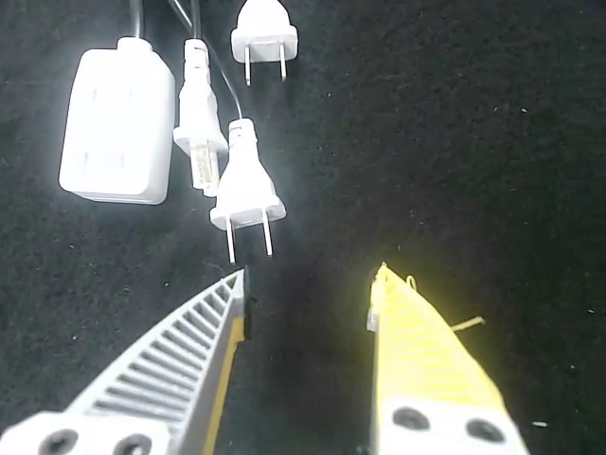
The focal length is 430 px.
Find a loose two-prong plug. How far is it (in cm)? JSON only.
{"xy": [244, 185], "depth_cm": 14.2}
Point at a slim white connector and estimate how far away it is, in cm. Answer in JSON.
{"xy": [197, 118], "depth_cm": 13.8}
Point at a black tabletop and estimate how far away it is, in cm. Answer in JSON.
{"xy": [454, 142], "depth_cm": 15.6}
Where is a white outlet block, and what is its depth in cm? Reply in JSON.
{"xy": [115, 114], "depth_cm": 14.0}
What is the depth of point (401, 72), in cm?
16.4
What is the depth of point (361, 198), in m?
0.15
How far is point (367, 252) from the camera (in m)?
0.15
